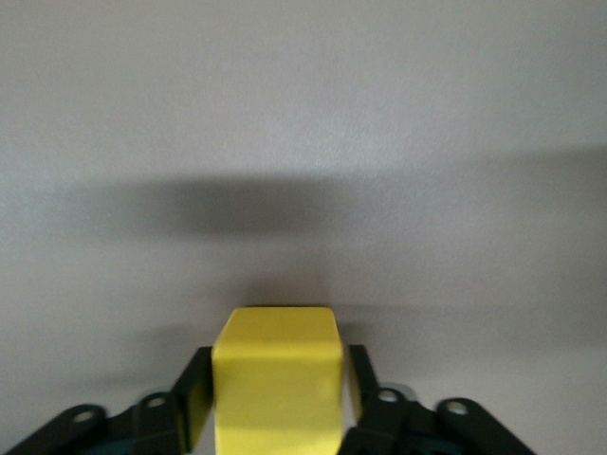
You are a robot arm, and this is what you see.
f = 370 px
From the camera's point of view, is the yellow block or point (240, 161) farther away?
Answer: point (240, 161)
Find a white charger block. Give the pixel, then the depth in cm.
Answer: no white charger block in this image
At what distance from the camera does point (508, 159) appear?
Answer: around 16.8 cm
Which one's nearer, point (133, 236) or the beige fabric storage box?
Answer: not visible
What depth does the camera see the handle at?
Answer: not found
